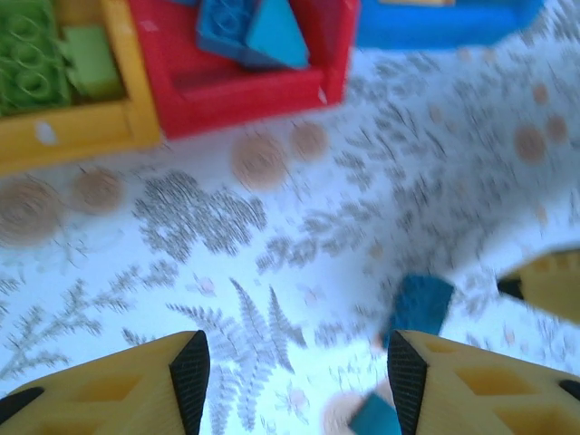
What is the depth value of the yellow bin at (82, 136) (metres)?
0.187

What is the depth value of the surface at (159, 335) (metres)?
0.222

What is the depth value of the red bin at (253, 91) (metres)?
0.210

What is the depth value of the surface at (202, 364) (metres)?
0.088

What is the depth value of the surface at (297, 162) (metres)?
0.260

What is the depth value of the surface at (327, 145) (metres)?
0.268

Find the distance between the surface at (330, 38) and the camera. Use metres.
0.215

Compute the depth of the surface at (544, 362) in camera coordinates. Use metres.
0.310

